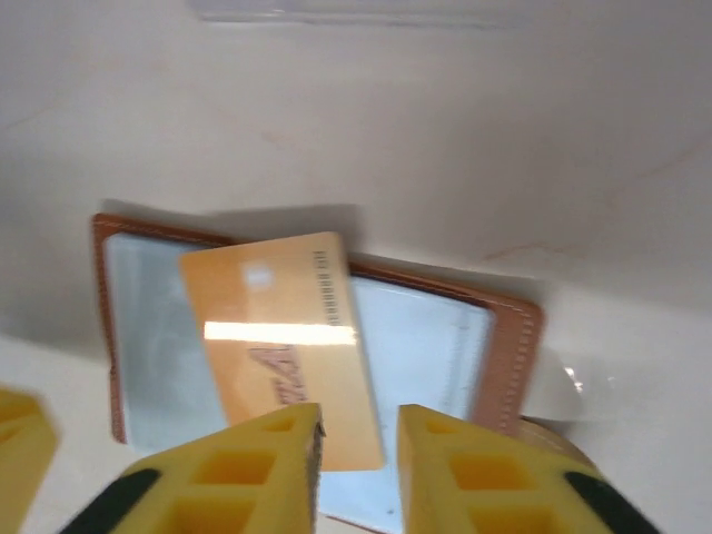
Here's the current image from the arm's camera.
The yellow credit card at pixel (284, 334) sits 5.5 in from the camera.
Depth-wise, of the surface at (184, 285) and the surface at (73, 188), the nearer is the surface at (184, 285).
The depth of the surface at (591, 266) is 4.7 in.
Along the camera's viewing axis, the surface at (157, 297) is 6.2 in out.
The photo places the surface at (318, 67) at a depth of 5.0 in.
The range from the camera to the surface at (249, 207) is 5.8 in.
The surface at (389, 257) has a depth from the camera of 5.4 in.
From the surface at (157, 297) to the yellow credit card at pixel (284, 334) it is 2.1 in.
